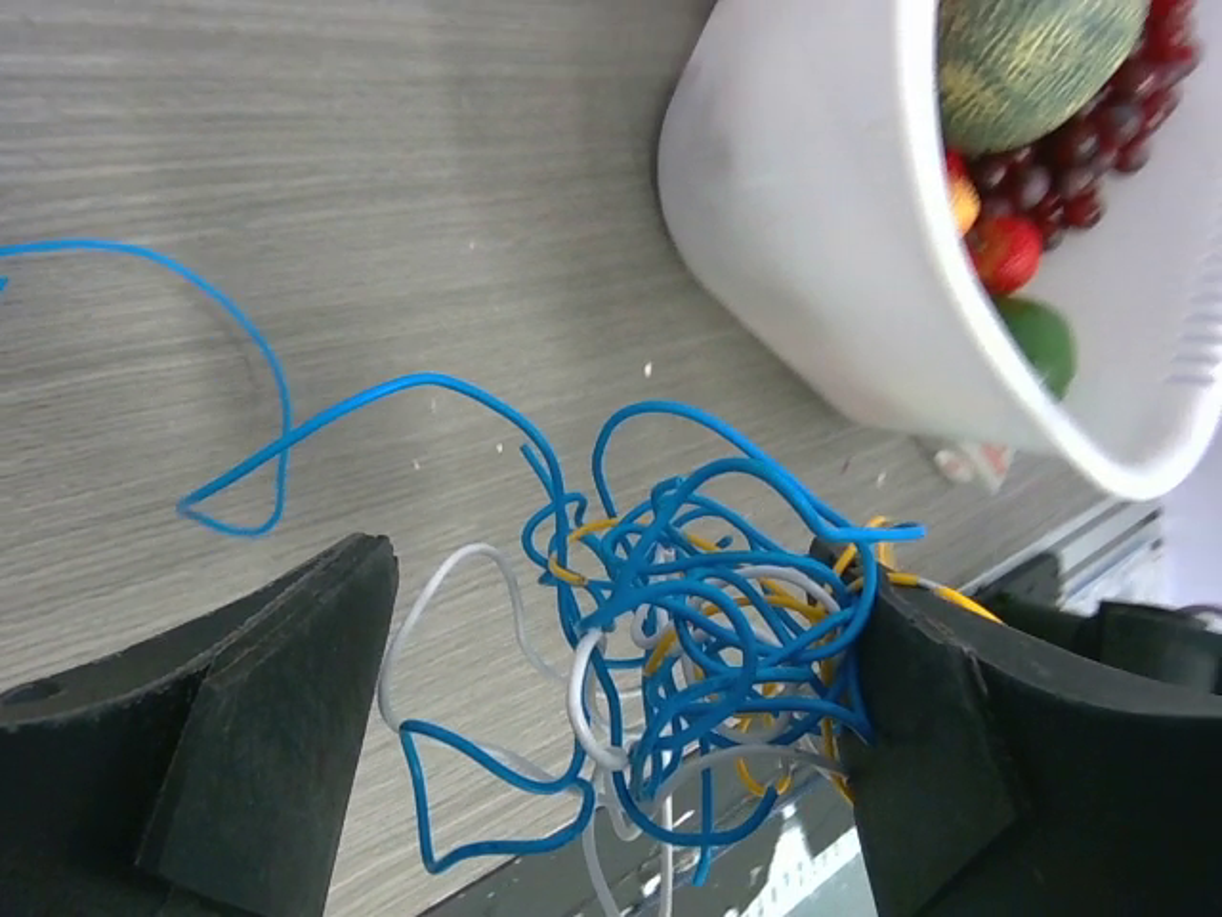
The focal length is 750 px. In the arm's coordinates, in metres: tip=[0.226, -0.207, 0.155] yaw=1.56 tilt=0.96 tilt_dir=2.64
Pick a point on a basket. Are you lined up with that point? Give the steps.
Basket: at (799, 157)
Where the gripper would land if it went straight down: (372, 492)
Gap right in the picture ≈ 0.111 m
Gap up in the picture ≈ 0.112 m
Picture right, in the arm's axes = (cos(yaw), sin(yaw)) = (cos(1.56), sin(1.56)) = (0.011, 1.000)
Picture up, in the arm's axes = (-sin(yaw), cos(yaw)) = (-1.000, 0.011)
Move = gap right × picture right + gap up × picture up = 0.111 × (0.011, 1.000) + 0.112 × (-1.000, 0.011) = (-0.111, 0.112) m
New position = tip + move = (0.226, -0.207) + (-0.111, 0.112) = (0.115, -0.095) m
Distance to move = √((-0.111)² + 0.112²) = 0.158 m
Lined up (within 0.02 m)? 0.158 ≥ 0.02, so no
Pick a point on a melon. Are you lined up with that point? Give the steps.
Melon: at (1020, 62)
Where the gripper would land if it went straight down: (372, 492)
Gap right in the picture ≈ 0.251 m
Gap up in the picture ≈ 0.181 m
Picture right, in the arm's axes = (cos(yaw), sin(yaw)) = (cos(1.56), sin(1.56)) = (0.011, 1.000)
Picture up, in the arm's axes = (-sin(yaw), cos(yaw)) = (-1.000, 0.011)
Move = gap right × picture right + gap up × picture up = 0.251 × (0.011, 1.000) + 0.181 × (-1.000, 0.011) = (-0.178, 0.253) m
New position = tip + move = (0.226, -0.207) + (-0.178, 0.253) = (0.048, 0.046) m
Distance to move = √((-0.178)² + 0.253²) = 0.309 m
Lined up (within 0.02 m)? 0.309 ≥ 0.02, so no
